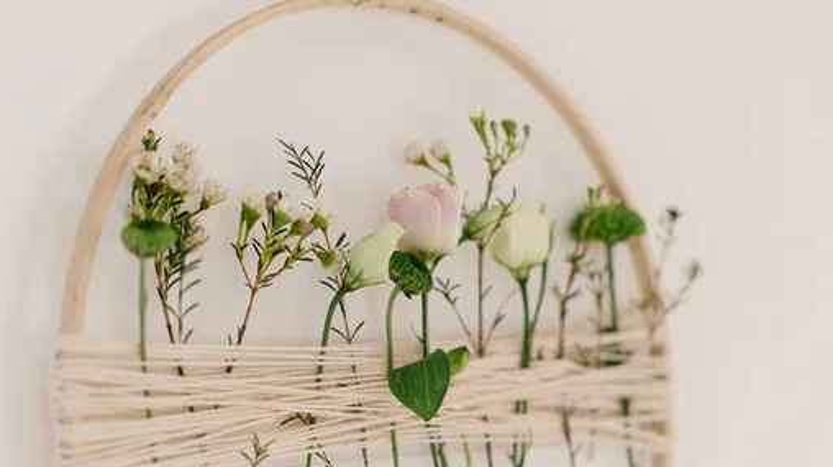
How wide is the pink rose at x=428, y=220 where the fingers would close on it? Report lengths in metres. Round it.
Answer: I'd put it at 0.04 metres.
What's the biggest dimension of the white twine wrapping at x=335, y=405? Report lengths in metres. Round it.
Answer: I'd say 0.30 metres.
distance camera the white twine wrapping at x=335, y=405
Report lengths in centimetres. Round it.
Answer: 72 centimetres, roughly.
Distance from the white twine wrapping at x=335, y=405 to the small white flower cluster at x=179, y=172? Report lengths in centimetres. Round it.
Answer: Around 14 centimetres, point to point.
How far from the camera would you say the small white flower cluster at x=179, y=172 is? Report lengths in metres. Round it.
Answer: Roughly 0.68 metres from the viewpoint.
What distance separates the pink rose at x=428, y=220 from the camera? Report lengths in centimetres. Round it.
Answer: Maybe 73 centimetres.
